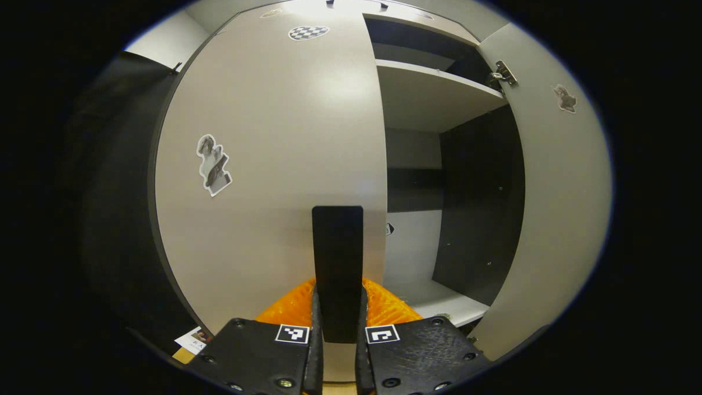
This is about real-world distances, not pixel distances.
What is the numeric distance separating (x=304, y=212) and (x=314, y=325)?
4.18 inches

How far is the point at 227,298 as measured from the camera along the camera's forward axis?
0.502ft

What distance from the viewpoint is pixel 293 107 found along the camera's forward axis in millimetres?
150

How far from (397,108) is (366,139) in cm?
20.8

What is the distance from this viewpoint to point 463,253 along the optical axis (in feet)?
1.19

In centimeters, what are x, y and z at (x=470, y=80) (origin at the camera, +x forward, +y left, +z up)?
(18.2, -18.3, 19.7)

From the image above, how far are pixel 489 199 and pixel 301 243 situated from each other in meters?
0.34

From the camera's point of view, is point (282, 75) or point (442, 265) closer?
point (282, 75)

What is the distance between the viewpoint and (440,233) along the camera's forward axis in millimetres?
466

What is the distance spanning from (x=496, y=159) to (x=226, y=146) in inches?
15.74

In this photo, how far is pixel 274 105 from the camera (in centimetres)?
14.7

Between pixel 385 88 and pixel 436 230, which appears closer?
pixel 385 88

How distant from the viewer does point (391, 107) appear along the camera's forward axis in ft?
0.99

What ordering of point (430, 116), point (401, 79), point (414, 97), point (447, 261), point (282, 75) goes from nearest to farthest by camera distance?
point (282, 75), point (401, 79), point (414, 97), point (430, 116), point (447, 261)

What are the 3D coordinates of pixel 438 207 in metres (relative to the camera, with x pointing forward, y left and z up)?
(0.465, -0.237, -0.030)

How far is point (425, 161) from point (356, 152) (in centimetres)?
35.5

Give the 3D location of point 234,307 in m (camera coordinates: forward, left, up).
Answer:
(0.155, 0.139, -0.152)

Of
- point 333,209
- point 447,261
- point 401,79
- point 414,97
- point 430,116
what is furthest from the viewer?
point 447,261

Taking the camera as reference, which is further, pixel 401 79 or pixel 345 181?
pixel 401 79

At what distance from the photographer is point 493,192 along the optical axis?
0.892ft

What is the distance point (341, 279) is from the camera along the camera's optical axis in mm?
114

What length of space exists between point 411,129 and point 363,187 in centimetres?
34.3

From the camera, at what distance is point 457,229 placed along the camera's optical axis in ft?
1.29
